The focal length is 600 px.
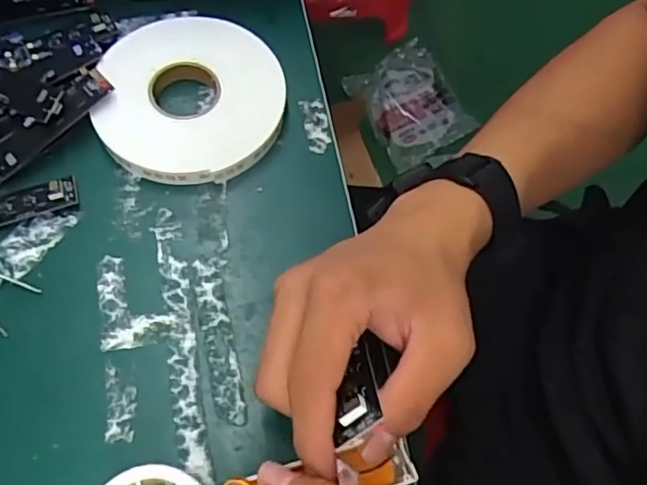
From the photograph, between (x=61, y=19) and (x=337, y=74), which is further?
(x=337, y=74)

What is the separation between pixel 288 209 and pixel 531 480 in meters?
0.287

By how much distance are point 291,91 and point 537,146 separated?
0.522 ft

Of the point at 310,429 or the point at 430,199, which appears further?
the point at 430,199

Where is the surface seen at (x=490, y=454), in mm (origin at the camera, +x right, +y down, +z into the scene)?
(129, 167, 481)

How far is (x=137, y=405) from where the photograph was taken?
0.316 m

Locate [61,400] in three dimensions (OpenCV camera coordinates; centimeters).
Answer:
(-14.3, 8.7, 31.2)

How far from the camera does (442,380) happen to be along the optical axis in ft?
0.877

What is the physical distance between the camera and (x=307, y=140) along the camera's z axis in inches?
15.64

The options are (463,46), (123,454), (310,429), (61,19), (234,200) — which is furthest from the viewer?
(463,46)

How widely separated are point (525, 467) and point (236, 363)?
27.1cm

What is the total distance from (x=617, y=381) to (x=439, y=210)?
0.664 feet

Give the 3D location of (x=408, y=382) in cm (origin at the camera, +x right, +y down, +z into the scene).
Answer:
(3.7, 6.2, 26.5)

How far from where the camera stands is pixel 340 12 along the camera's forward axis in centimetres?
133.7

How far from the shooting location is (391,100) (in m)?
1.350

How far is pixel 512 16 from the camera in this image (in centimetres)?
187.6

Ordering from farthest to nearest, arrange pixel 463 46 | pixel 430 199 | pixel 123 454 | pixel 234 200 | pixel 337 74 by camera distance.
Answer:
pixel 463 46, pixel 337 74, pixel 234 200, pixel 430 199, pixel 123 454

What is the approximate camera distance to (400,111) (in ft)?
4.420

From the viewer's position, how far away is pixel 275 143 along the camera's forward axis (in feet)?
1.278

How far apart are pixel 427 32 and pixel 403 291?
153.3 centimetres

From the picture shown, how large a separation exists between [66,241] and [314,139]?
172 mm

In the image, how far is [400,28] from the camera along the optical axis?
1.531 m

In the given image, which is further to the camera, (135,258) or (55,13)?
(55,13)
